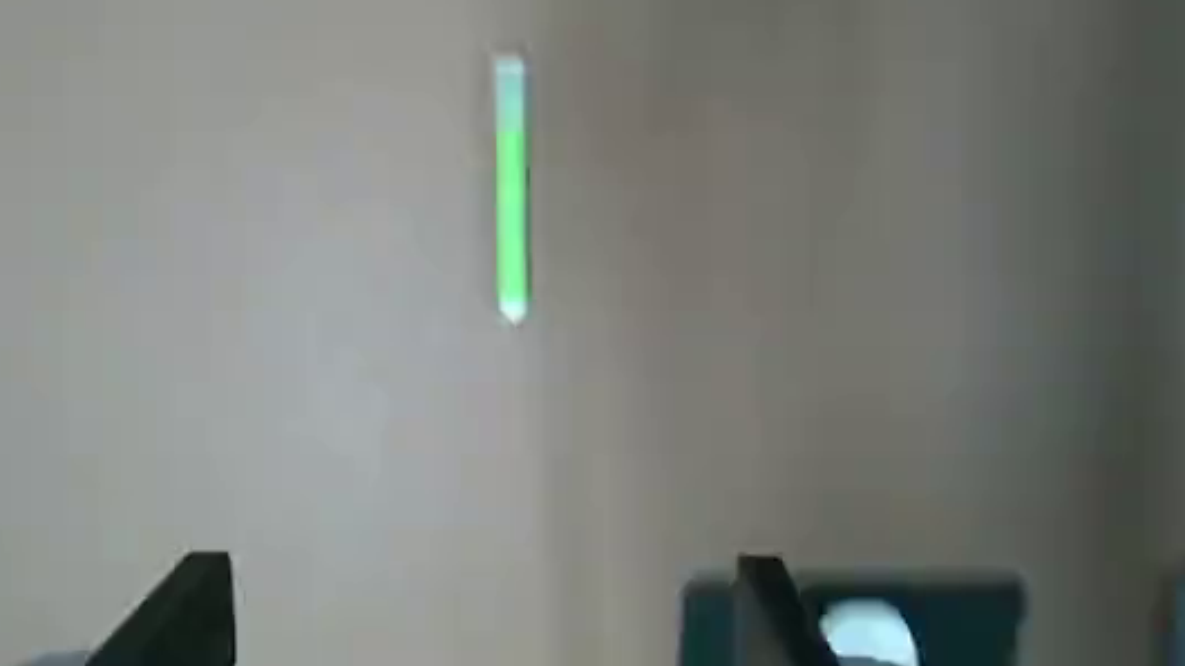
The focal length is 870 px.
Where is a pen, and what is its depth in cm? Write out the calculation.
Pixel: (510, 188)
Endpoints: (509, 54), (513, 322)
Size in pixels = √((513 - 509)² + (322 - 54)²) = 268 px
Physical size ≈ 13.8 cm
Distance = focal length · physical size / size in pixels = 870 · 13.8 / 268 = 44.8 cm
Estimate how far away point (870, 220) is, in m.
0.456
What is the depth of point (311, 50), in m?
0.432
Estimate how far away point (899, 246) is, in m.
0.459
